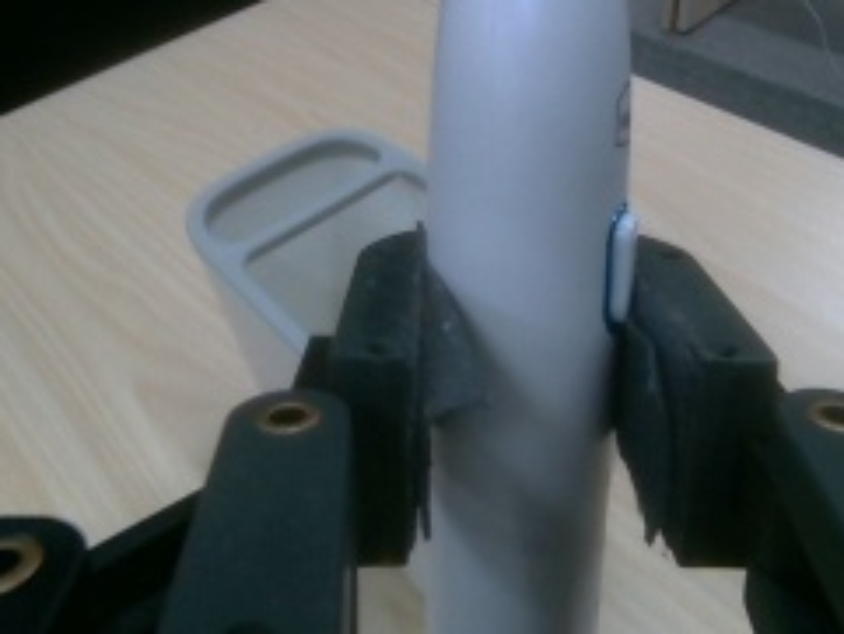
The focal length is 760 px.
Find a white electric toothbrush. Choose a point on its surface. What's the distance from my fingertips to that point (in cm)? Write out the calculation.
Where the fingertips would meet: at (507, 285), depth ≈ 11.2 cm
White electric toothbrush: at (527, 152), depth ≈ 8.4 cm
Ahead = object depth − fingertip depth = 8.4 − 11.2 = -2.8 cm
Right of the fingertips ≈ 0.0 cm
Down from the fingertips ≈ -1.6 cm
Distance = √(ahead² + right² + down²) = √((-2.8)² + 0.0² + (-1.6)²) = 3.2 cm
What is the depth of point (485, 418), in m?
0.091
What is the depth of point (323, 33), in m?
0.577
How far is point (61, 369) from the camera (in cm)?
35.3
